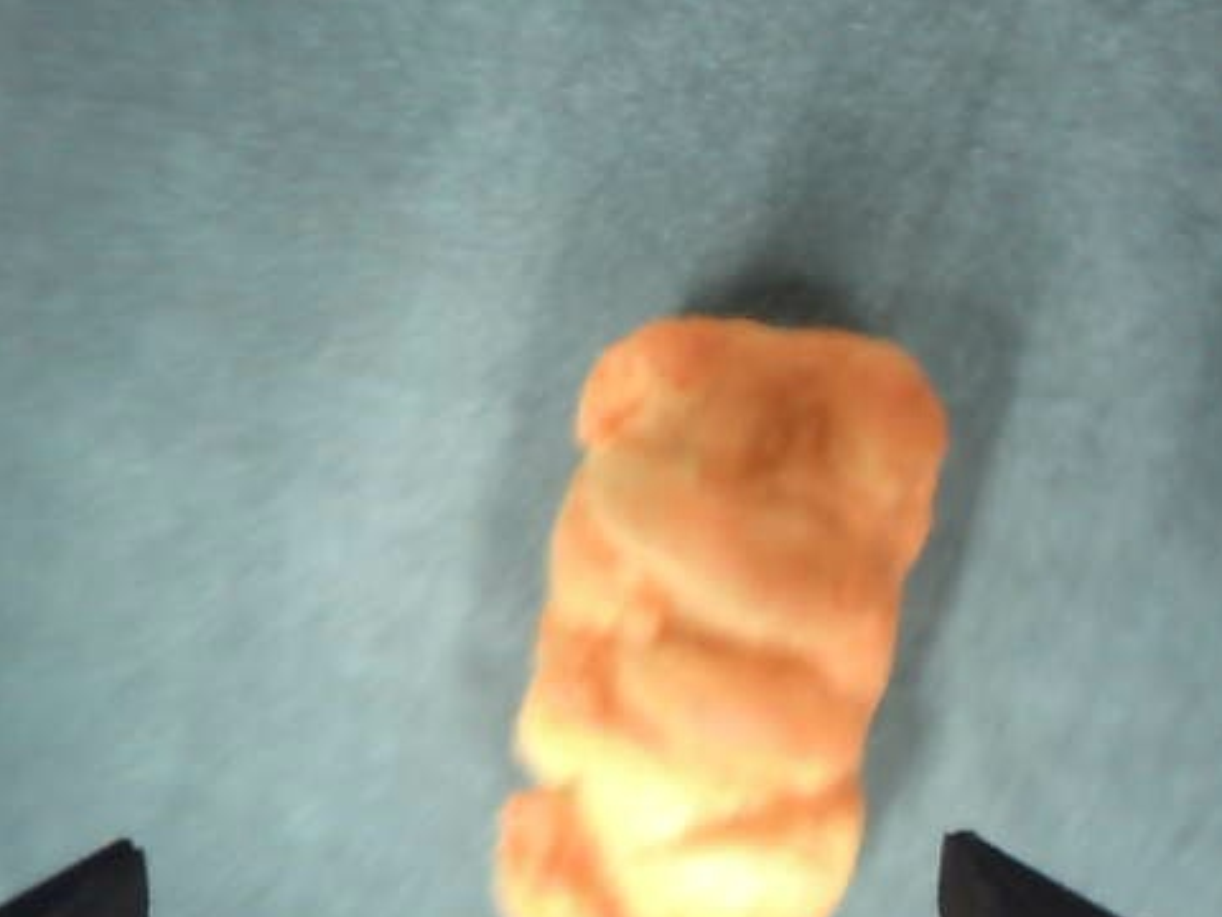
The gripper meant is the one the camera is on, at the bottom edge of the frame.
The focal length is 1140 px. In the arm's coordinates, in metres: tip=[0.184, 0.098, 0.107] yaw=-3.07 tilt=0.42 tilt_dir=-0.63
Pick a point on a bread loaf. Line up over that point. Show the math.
Bread loaf: pixel (724, 658)
Where the gripper would land: (650, 768)
Gap right in the picture ≈ 0.010 m
Gap up in the picture ≈ 0.016 m
Picture right, in the arm's axes = (cos(yaw), sin(yaw)) = (cos(-3.07), sin(-3.07)) = (-0.997, -0.072)
Picture up, in the arm's axes = (-sin(yaw), cos(yaw)) = (0.072, -0.997)
Move = gap right × picture right + gap up × picture up = 0.010 × (-0.997, -0.072) + 0.016 × (0.072, -0.997) = (-0.009, -0.017) m
Target = tip + move = (0.184, 0.098) + (-0.009, -0.017) = (0.175, 0.081) m
Length of the move = √((-0.009)² + (-0.017)²) = 0.019 m
Lined up to begin with (within 0.02 m)? 0.019 < 0.02, so yes
